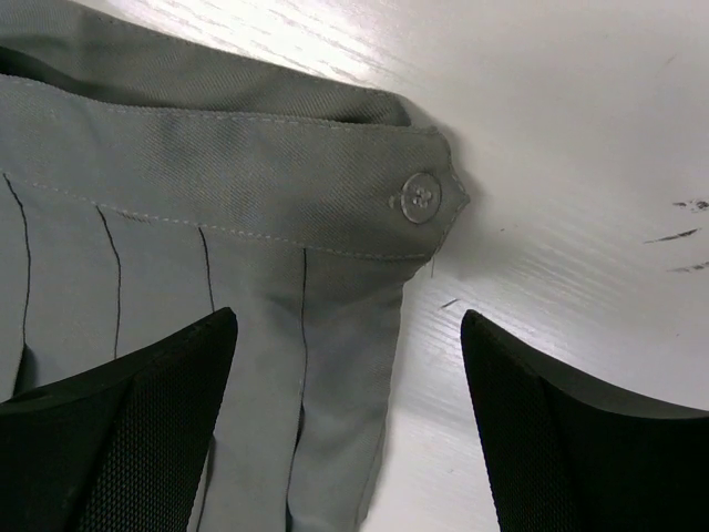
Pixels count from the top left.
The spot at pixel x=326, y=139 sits 12.3 centimeters from the camera.
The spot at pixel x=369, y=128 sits 12.3 centimeters from the camera.
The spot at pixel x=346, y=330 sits 17.1 centimeters from the camera.
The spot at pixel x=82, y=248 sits 17.6 centimeters from the camera.
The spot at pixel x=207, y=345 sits 12.1 centimeters from the camera.
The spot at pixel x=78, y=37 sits 14.5 centimeters from the camera.
